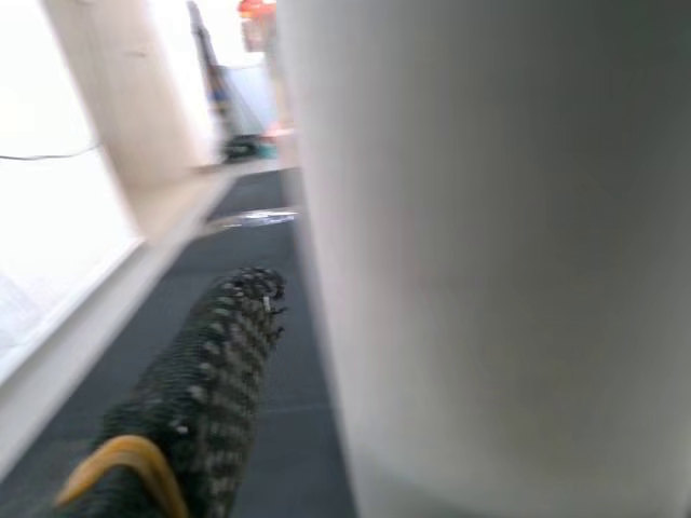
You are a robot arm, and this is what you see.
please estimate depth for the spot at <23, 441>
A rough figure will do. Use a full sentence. Relative to the camera, the spot at <23, 441> sits at a depth of 31 centimeters.
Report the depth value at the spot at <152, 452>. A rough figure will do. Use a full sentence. The estimated depth of the spot at <152, 452> from the camera is 7 centimeters.
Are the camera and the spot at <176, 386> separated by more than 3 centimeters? yes
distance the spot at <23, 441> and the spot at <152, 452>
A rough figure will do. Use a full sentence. A string stretched from the spot at <23, 441> to the spot at <152, 452> would measure 33 centimeters.
